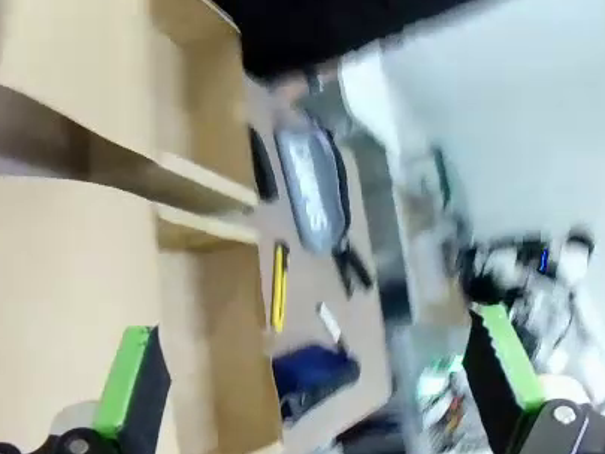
Query: Is the surface at [529, 36] nearer the camera than the surface at [61, 223] is?
Result: nope
Query: What's the straight distance from the surface at [424, 357] over to the surface at [529, 36]?
Result: 6.7 feet
Query: What is the true 3D distance from the surface at [436, 299] to the surface at [405, 268]?
Result: 1.2 feet
